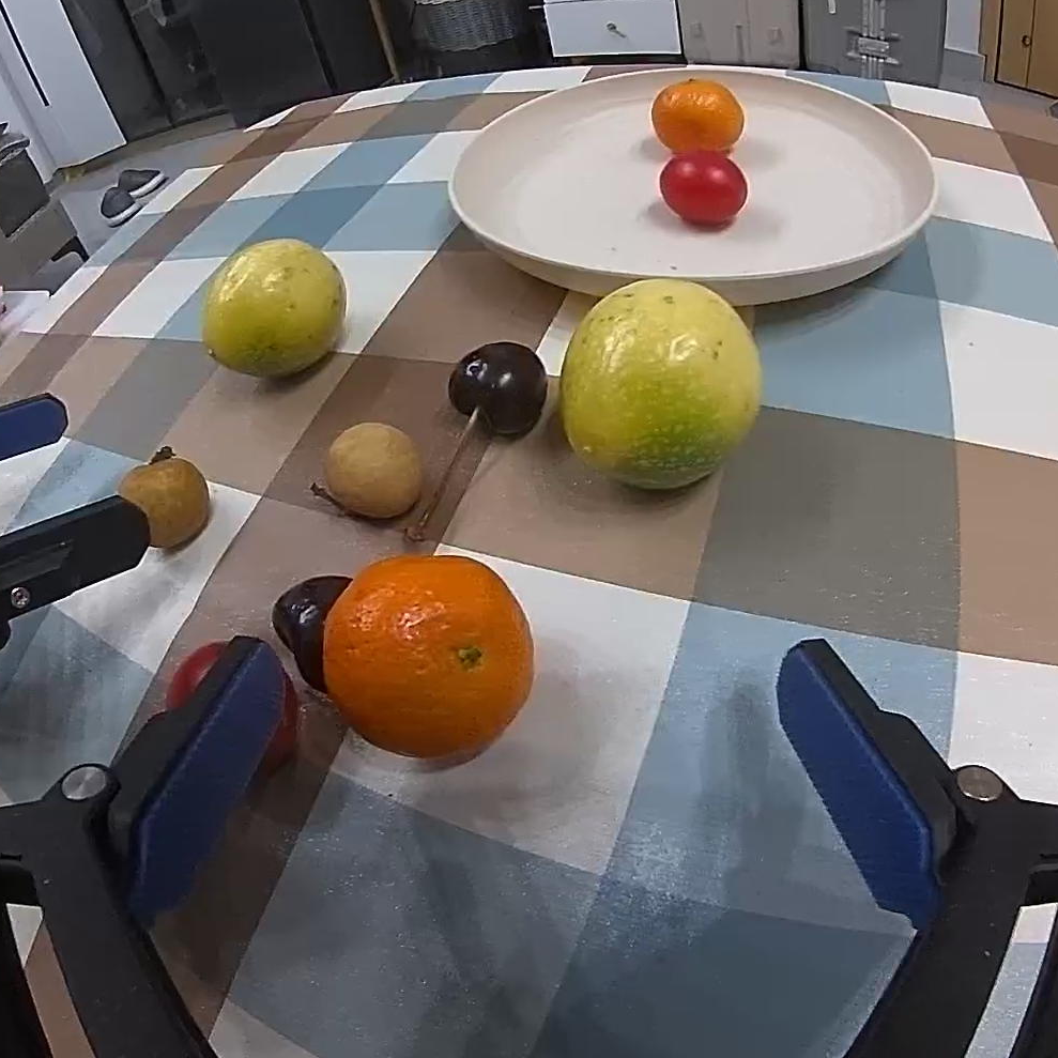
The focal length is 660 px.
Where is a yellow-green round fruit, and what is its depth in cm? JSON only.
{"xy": [661, 366], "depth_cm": 13.4}
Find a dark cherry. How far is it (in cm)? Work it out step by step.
Location: (501, 381)
Edge pixels: (461, 362), (543, 408)
Span in the image = sqrt((543 - 461)**2 + (408 - 362)**2) = 94 px
True span ~ 2.6 cm
Depth = focal length * true span / span in the image = 660 * 2.6 / 94 = 18.3 cm
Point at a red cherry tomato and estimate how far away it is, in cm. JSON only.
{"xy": [703, 187], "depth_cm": 21.5}
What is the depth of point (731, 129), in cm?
25.0
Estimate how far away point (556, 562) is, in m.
0.16
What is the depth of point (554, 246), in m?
0.24
